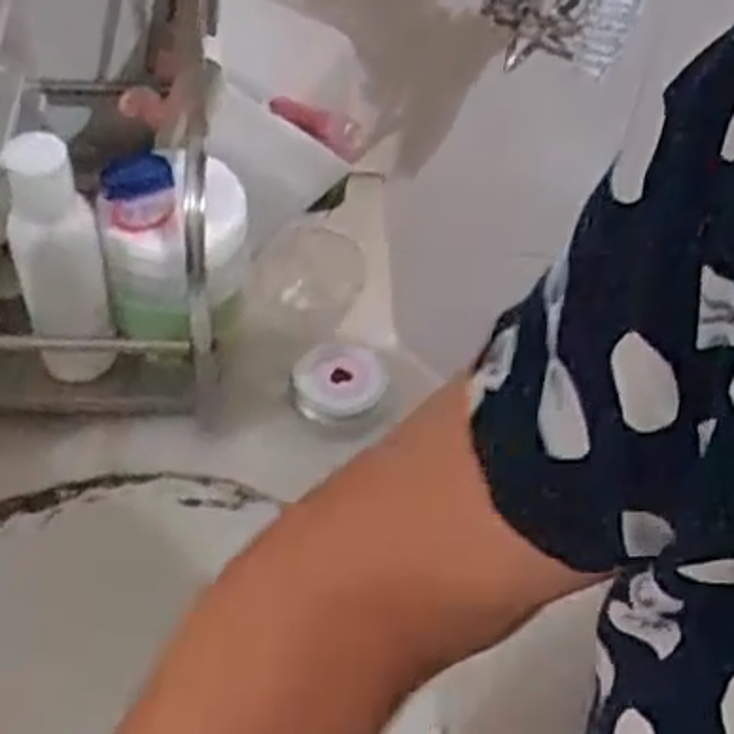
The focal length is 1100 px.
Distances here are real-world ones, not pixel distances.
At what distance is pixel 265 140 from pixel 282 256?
0.099 metres

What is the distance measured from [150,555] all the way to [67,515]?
0.058 metres

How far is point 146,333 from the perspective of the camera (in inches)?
23.06

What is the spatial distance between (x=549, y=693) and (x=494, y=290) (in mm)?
285

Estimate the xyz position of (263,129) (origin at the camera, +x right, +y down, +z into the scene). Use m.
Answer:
(-0.056, -0.128, 0.596)

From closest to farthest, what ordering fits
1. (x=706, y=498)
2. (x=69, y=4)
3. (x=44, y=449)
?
(x=706, y=498), (x=44, y=449), (x=69, y=4)

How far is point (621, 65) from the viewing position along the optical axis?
60.3 cm

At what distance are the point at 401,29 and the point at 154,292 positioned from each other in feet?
0.819

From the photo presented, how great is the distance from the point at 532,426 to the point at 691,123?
0.087 m

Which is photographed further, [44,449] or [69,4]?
[69,4]

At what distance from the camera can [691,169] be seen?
0.788 feet

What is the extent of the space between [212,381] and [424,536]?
313mm

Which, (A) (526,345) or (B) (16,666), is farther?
(B) (16,666)

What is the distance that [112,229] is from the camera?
54.7 centimetres

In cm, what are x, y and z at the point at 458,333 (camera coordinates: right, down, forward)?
(6.3, -2.3, 76.2)

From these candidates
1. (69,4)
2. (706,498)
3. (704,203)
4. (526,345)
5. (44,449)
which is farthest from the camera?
(69,4)

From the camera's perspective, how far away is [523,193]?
2.225 ft

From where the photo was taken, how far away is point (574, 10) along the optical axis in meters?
0.587

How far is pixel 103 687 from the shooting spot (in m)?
0.675

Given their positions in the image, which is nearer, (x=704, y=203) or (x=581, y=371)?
(x=704, y=203)

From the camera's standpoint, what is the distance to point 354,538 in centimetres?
37.1

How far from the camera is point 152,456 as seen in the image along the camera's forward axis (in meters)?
0.632

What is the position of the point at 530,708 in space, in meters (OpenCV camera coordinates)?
(0.081, 0.170, 0.548)
